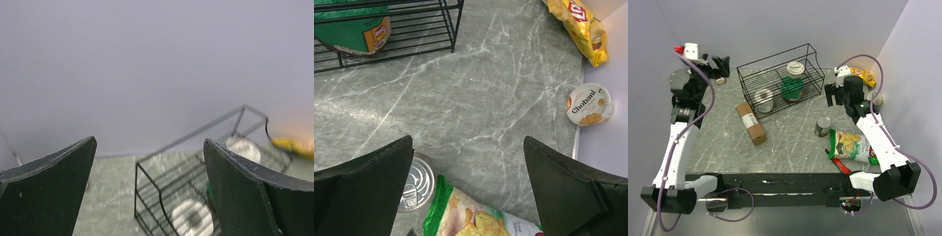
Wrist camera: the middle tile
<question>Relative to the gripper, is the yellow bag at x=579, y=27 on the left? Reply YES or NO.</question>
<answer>NO</answer>
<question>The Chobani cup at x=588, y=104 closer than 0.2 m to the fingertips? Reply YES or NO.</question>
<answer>NO</answer>
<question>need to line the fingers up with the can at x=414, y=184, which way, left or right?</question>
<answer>Left, that's it.</answer>
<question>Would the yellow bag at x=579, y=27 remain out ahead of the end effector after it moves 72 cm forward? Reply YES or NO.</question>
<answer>NO</answer>
